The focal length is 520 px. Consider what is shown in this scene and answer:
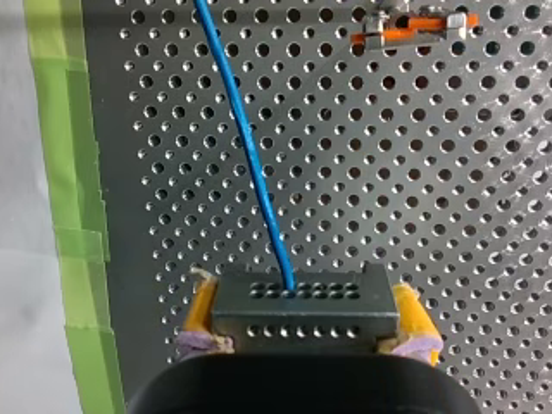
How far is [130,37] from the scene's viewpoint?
0.346 m

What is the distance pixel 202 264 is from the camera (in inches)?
15.84

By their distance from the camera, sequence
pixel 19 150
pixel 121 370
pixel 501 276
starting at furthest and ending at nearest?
pixel 121 370 > pixel 19 150 > pixel 501 276

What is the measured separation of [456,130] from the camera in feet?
1.089

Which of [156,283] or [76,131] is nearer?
[76,131]

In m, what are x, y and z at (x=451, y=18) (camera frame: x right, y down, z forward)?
(0.055, -0.059, 0.162)

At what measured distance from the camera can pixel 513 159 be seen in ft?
1.090

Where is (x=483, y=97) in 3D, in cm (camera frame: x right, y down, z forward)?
(13.0, -6.8, 32.2)

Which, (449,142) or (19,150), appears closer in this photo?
(449,142)

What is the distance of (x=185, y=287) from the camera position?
1.353 ft

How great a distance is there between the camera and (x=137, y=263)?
0.411 meters

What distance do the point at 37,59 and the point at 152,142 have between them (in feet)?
0.302

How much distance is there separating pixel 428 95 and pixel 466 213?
0.085m

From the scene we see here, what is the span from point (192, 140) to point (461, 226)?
7.72 inches

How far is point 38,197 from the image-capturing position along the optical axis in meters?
0.405

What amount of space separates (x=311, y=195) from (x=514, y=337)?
18.7cm

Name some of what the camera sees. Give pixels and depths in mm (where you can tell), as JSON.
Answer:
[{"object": "orange clip", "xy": [413, 28], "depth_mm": 166}, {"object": "dark connector", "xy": [297, 306]}, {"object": "blue cable", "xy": [250, 156]}]

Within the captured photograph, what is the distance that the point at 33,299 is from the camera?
0.444 m
